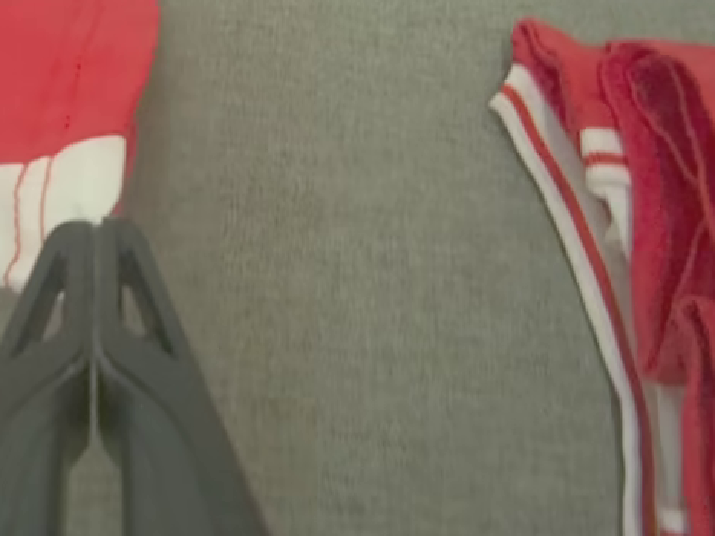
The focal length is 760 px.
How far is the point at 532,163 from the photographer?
8.61 inches

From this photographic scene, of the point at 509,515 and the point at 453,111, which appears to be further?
the point at 453,111

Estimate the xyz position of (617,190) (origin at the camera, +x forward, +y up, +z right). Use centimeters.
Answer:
(20.1, 1.9, 5.9)

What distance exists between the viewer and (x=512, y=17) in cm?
24.5

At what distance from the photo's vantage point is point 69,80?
18.0cm

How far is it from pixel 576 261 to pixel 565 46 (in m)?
0.06

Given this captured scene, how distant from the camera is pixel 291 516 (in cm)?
17.4

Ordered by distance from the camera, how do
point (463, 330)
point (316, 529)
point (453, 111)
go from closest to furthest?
1. point (316, 529)
2. point (463, 330)
3. point (453, 111)

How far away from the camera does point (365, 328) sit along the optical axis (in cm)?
19.3

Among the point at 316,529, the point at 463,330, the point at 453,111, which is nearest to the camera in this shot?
the point at 316,529

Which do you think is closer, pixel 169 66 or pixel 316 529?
pixel 316 529

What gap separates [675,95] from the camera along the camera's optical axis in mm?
198

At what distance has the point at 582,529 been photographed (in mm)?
191

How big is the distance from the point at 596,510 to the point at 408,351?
53 mm

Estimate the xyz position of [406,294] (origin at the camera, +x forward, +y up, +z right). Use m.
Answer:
(0.199, -0.007, 0.011)

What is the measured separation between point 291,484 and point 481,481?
43 mm

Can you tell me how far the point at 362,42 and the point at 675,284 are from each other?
102mm

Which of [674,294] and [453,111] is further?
[453,111]

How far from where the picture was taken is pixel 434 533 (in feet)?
0.60

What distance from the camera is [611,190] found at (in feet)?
0.66

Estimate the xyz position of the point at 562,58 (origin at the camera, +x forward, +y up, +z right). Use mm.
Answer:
(217, 55, 52)

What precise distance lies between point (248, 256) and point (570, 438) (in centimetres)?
8.5

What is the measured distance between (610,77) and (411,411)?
0.10 metres
